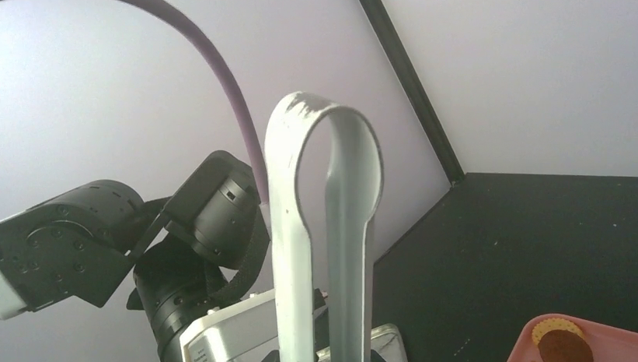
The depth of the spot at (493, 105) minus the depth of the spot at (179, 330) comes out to 470 mm.
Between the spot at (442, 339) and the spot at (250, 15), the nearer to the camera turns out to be the spot at (442, 339).
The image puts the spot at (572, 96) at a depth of 538 mm.
